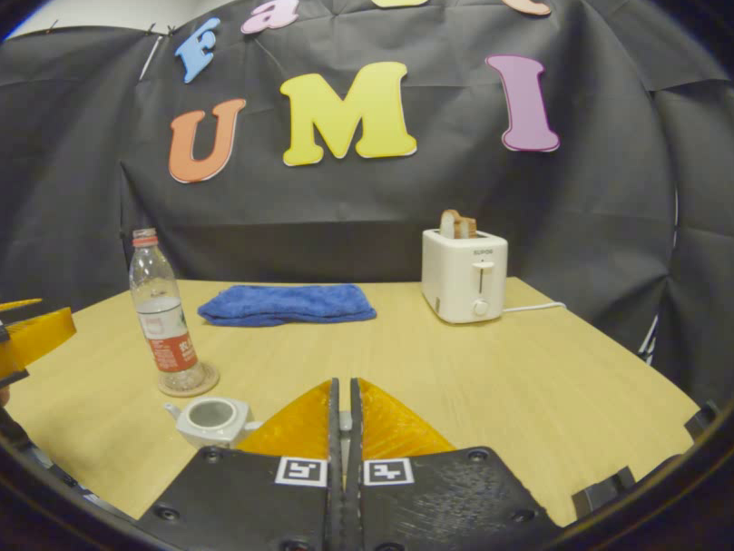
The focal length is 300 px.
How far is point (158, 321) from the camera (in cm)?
27.1
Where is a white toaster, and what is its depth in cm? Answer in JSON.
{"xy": [465, 262], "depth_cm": 46.0}
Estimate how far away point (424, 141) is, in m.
0.622
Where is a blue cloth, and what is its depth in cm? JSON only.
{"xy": [320, 303], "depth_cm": 58.9}
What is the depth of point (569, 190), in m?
0.537
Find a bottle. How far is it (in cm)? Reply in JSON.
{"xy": [151, 271], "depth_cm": 26.6}
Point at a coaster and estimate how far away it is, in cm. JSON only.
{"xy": [211, 378], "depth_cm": 34.3}
